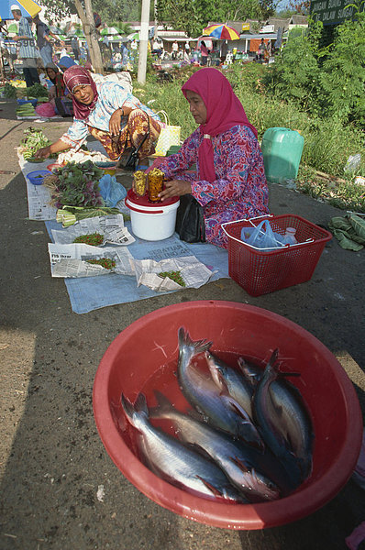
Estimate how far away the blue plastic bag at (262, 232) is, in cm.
238.7
